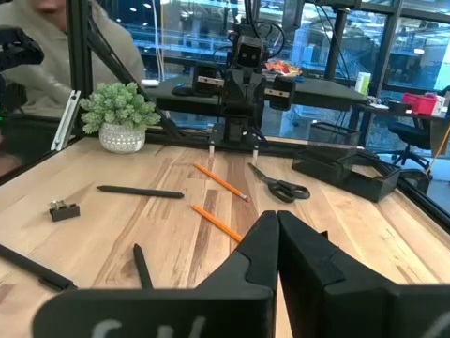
Prompt: Once the photo is flipped left to right, which side of the frame holds the black binder clip, left or right?
Response: right

Prompt: Which answer, left or right, is the mistaken side of the gripper where the black binder clip sits in the camera view?
Response: right

